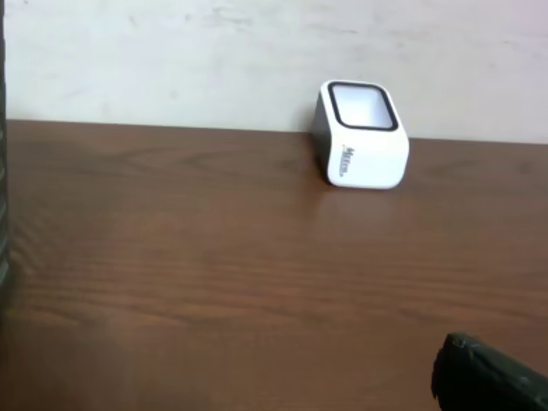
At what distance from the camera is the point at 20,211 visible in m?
0.40

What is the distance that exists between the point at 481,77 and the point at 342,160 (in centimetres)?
28.3

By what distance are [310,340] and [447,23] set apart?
18.35 inches

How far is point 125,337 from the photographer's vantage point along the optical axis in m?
0.30

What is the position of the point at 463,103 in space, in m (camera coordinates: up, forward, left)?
(0.143, 0.673, -0.261)

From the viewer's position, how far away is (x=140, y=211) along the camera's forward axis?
0.43 metres

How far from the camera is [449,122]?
0.69 m

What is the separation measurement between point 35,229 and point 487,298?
1.282 feet

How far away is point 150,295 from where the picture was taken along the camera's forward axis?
0.34 meters

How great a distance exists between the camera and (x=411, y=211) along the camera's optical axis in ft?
1.68

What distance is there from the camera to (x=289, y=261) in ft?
1.32

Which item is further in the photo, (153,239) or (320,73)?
(320,73)

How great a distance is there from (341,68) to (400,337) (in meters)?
0.38

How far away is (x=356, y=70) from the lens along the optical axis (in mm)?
614

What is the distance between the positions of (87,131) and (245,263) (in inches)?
12.10

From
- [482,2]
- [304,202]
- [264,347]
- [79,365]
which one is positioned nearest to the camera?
[79,365]

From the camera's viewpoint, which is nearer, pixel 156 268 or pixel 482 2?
pixel 156 268

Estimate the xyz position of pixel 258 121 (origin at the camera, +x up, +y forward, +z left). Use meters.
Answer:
(0.115, 0.626, 0.023)

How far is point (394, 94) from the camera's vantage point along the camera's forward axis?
645 millimetres

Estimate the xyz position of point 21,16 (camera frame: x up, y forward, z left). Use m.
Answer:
(0.222, 0.493, 0.295)

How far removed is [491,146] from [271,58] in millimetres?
357

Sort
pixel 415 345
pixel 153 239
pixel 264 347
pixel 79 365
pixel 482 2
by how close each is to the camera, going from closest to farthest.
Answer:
1. pixel 79 365
2. pixel 264 347
3. pixel 415 345
4. pixel 153 239
5. pixel 482 2
